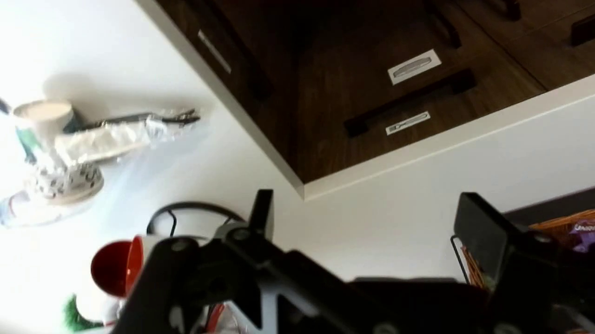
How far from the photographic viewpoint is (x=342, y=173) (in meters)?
0.551

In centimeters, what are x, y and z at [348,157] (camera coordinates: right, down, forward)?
(8.3, -1.9, 58.0)

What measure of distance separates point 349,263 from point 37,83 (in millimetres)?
588

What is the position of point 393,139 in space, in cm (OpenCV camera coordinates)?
(15.1, -4.6, 55.3)

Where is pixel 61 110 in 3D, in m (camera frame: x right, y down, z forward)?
(-0.292, -0.071, 0.418)

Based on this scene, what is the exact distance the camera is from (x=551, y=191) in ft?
1.768

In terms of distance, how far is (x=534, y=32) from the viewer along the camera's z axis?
559 mm

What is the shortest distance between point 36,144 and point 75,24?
0.491 ft

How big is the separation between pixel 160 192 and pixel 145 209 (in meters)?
0.059

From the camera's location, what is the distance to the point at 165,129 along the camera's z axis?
1.390 feet

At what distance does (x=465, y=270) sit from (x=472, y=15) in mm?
518

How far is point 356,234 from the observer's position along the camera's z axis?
2.057 feet

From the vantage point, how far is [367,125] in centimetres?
60.9

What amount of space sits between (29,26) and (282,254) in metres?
0.434

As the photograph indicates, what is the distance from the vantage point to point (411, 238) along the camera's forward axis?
634 mm

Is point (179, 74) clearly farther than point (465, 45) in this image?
No

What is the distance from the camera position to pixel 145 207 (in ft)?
1.907

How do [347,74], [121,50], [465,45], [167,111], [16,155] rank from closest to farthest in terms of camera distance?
[121,50] < [167,111] < [16,155] < [465,45] < [347,74]

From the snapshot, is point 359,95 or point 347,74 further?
point 347,74

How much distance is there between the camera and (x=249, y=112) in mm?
516

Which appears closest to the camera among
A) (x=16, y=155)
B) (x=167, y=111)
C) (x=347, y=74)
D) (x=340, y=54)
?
(x=167, y=111)

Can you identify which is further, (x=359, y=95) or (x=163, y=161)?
(x=359, y=95)

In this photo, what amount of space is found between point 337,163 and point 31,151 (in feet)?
1.388
